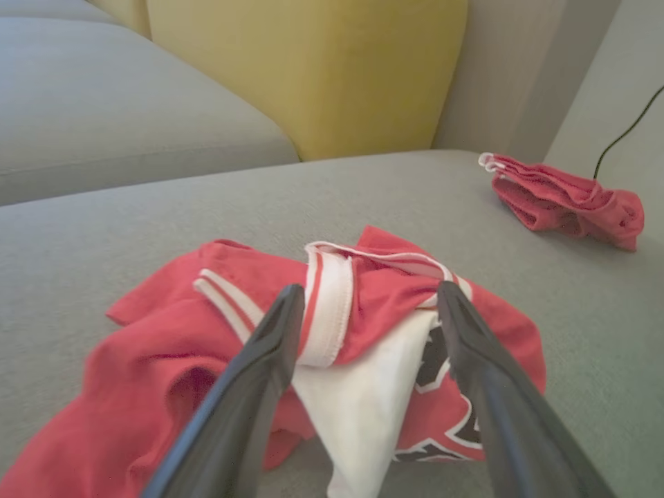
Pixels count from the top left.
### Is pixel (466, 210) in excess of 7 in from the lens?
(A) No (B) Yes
B

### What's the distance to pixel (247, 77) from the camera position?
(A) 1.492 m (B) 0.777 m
B

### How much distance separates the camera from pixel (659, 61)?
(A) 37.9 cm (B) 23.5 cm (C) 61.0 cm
C

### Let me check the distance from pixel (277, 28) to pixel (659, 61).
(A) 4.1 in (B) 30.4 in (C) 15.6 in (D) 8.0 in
B

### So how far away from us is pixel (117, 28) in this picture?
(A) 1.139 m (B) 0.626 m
A

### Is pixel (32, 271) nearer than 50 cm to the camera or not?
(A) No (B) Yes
B

